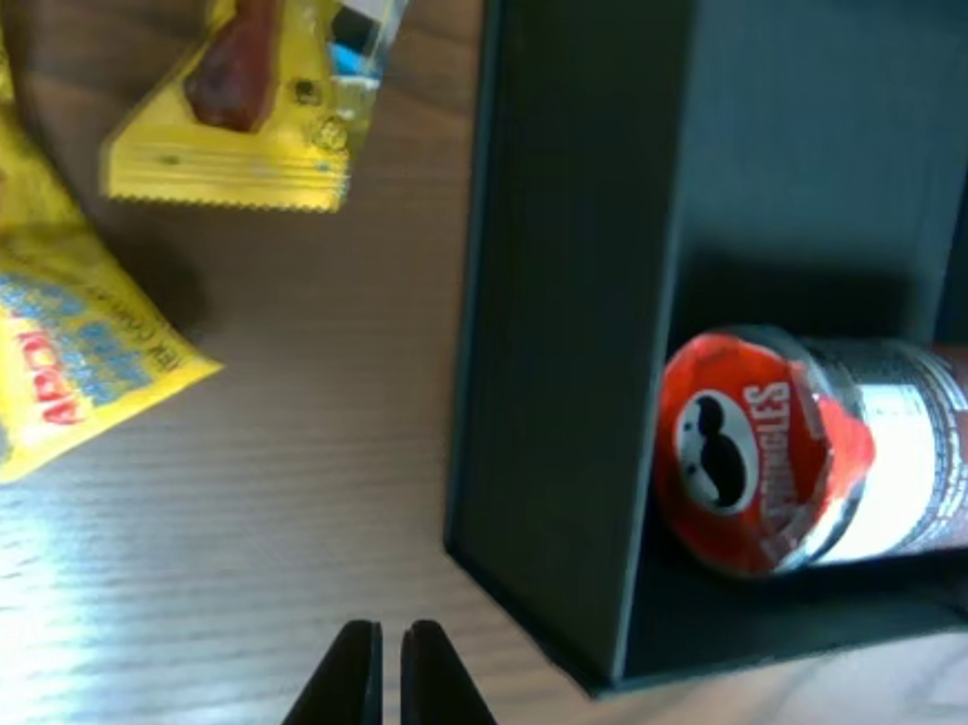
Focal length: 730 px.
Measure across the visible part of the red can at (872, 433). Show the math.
Real span ~ 5.9 cm
Edge pixels: (872, 341), (872, 557)
Span in pixels = 557 - 341 = 216 px
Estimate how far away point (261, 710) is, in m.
0.213
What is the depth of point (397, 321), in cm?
20.4
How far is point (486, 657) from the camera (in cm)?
23.6
